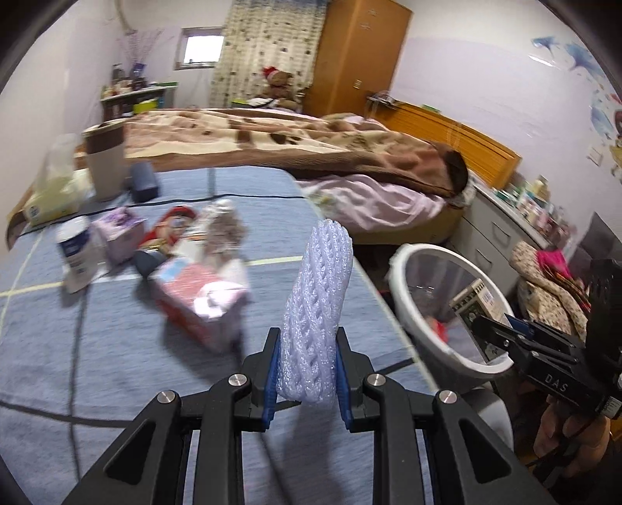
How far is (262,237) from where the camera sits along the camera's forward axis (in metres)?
0.29

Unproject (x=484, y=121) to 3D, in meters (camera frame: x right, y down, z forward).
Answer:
(1.091, -0.938, 0.944)

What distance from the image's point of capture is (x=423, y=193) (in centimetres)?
77.3

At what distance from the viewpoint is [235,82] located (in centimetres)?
181.2

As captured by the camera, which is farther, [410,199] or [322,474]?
[410,199]

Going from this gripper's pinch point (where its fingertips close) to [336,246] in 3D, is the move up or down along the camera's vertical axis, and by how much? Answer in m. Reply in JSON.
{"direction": "up", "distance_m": 0.050}

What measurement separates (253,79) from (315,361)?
2777mm

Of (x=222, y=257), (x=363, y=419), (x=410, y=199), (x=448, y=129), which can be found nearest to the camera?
(x=363, y=419)

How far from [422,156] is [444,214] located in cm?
26.8

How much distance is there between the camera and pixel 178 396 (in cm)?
6.4

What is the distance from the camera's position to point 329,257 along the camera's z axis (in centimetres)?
12.8

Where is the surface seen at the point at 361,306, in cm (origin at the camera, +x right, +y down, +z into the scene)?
(5.7, 3.5, 24.9)

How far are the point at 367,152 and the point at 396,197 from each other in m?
0.18

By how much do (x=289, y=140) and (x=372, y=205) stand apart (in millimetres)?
456

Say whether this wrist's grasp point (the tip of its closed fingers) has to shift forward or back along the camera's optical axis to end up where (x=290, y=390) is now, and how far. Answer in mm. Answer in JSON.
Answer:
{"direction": "back", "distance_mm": 40}

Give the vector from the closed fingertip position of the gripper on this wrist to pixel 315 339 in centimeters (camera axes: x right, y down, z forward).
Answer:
(0.3, -0.7, -3.5)

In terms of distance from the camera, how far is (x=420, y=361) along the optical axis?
8.29 inches

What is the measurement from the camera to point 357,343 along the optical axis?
21.3cm

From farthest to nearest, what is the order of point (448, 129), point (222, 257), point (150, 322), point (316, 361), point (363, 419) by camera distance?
point (448, 129) > point (222, 257) > point (150, 322) > point (316, 361) > point (363, 419)

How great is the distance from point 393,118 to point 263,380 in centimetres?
208.9

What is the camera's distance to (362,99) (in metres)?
1.66

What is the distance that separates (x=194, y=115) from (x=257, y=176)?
101.5cm

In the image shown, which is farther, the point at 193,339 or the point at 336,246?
the point at 193,339

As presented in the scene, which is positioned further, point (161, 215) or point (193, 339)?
point (161, 215)

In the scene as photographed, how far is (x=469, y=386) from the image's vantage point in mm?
223

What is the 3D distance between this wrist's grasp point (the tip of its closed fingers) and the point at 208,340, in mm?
83

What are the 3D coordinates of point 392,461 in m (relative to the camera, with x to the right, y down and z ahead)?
(0.021, 0.046, 0.042)
